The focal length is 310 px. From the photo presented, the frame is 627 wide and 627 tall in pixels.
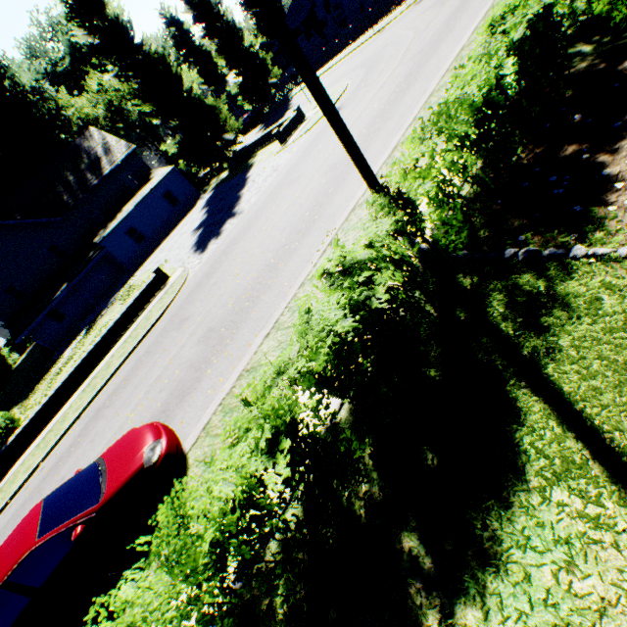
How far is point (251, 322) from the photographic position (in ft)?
28.3

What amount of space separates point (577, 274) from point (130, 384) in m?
12.8

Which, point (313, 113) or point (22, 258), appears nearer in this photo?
point (313, 113)

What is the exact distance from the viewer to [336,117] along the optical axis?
512 cm

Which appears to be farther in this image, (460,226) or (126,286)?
(126,286)

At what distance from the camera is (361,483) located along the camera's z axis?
386 centimetres

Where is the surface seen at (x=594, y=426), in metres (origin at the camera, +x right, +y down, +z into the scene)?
(2.64, 1.06, 2.94)

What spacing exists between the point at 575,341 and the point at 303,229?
8177 mm

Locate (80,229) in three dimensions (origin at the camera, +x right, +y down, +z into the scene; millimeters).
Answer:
(-22822, -8216, 30750)

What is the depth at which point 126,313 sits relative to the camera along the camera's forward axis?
1644cm

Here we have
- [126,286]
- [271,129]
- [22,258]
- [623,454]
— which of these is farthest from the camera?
[22,258]

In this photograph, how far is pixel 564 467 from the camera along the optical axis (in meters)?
2.93

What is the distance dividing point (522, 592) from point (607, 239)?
4.09m

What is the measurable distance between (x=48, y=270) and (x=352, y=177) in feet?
107

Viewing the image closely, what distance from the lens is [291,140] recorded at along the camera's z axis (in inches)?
794

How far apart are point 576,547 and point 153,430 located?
679 cm

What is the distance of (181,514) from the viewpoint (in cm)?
334

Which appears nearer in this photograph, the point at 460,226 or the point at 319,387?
the point at 319,387

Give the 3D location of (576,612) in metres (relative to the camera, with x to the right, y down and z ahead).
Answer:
(2.03, 2.31, 2.42)

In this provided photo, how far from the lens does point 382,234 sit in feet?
14.2

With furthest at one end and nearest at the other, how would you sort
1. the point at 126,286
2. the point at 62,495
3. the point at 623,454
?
1. the point at 126,286
2. the point at 62,495
3. the point at 623,454

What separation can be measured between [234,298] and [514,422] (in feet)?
28.3

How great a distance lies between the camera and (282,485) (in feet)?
9.18
